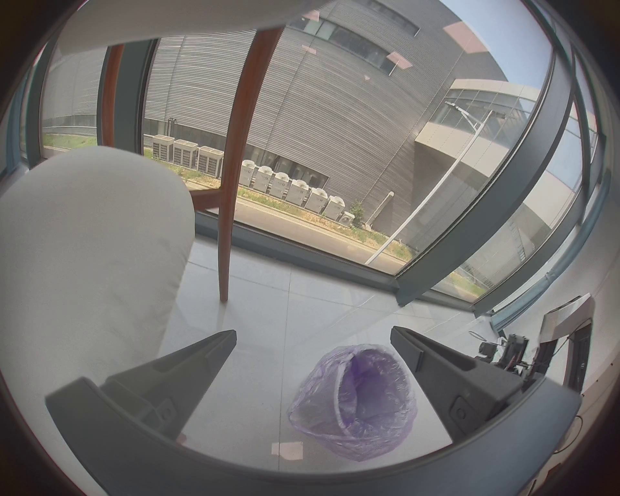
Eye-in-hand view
The spot at <373, 142> has a depth from the camera of 51.6 centimetres.
The estimated depth of the spot at <425, 175> from the camera is 59.1 centimetres.
Along the camera's viewing axis, the spot at <200, 115> is 40.5 centimetres out.
When the spot at <361, 130> and the spot at <432, 250> are compared by camera distance, the farther is the spot at <432, 250>.
The depth at the spot at <356, 322> is 65.7 centimetres.
Looking through the camera, the spot at <414, 278> is about 79.8 centimetres away.
